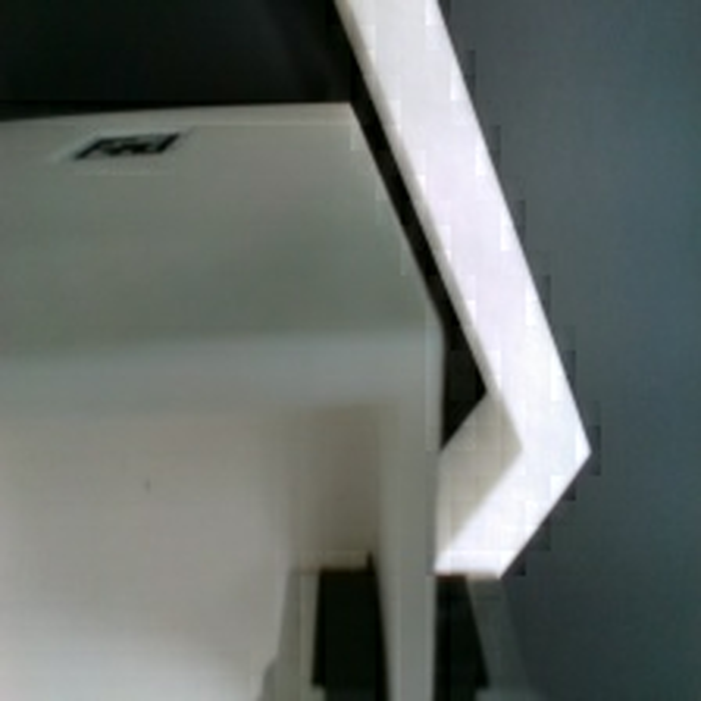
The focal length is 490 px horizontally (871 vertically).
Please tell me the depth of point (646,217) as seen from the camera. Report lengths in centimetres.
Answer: 19.8 cm
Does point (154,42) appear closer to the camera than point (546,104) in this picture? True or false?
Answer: true
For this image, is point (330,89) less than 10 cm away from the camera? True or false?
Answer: false
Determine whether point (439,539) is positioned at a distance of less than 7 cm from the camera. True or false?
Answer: false
